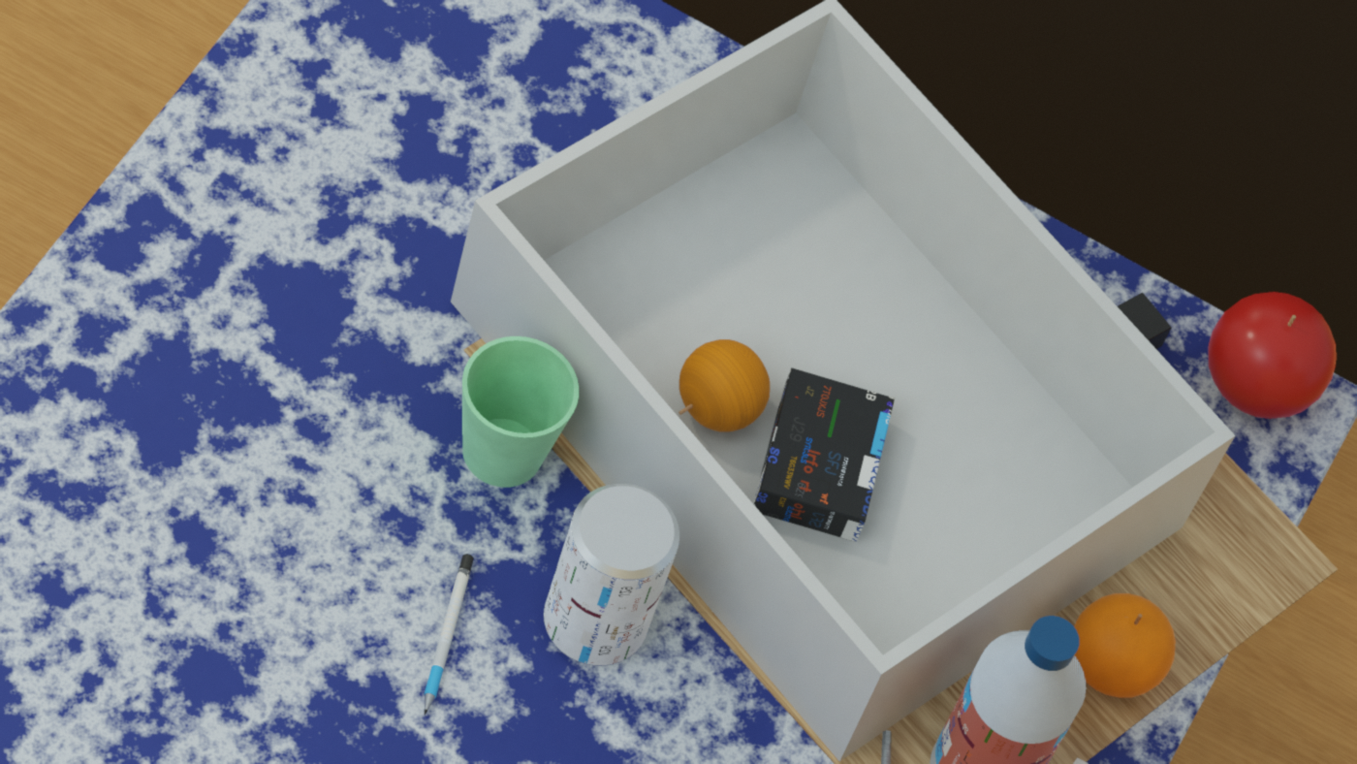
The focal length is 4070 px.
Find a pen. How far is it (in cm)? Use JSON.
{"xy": [448, 630], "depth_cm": 252.3}
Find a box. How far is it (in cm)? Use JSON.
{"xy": [823, 455], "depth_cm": 260.6}
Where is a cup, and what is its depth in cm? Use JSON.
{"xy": [514, 408], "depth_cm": 260.4}
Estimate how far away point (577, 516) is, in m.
2.450
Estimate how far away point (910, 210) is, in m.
2.721
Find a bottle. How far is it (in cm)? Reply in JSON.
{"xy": [1017, 699], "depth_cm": 241.4}
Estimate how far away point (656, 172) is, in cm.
269.2
